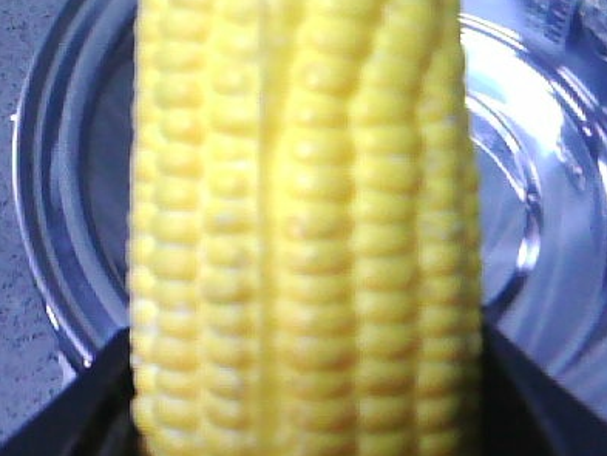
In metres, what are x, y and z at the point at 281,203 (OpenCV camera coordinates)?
(-0.002, -0.003, 0.081)

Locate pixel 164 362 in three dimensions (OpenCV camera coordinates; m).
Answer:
(-0.016, 0.015, 0.087)

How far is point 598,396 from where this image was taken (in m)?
0.204

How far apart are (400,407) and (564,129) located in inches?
9.45

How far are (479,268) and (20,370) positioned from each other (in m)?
0.318

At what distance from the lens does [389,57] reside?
0.084 meters

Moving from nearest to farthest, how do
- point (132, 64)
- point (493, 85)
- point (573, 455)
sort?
1. point (573, 455)
2. point (132, 64)
3. point (493, 85)

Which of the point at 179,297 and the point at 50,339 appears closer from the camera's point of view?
the point at 179,297

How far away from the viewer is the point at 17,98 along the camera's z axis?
0.429 m

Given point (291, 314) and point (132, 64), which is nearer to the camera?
point (291, 314)

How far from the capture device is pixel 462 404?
0.089 meters

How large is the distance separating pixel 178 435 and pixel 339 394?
18 millimetres

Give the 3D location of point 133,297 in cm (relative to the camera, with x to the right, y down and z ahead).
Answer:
(-2.0, 0.8, 9.2)

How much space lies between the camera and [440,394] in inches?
3.48

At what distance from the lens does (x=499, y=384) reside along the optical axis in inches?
3.59

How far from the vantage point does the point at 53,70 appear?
26.7 cm

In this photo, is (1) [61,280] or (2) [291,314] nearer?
(2) [291,314]

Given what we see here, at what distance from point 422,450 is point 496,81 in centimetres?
26.0

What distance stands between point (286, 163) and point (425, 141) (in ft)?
0.055

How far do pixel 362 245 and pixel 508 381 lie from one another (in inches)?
0.93

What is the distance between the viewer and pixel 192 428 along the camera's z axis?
85mm

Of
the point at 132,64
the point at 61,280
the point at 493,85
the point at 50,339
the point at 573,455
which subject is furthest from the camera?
the point at 50,339

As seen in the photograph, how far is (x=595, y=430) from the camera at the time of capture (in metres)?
0.081
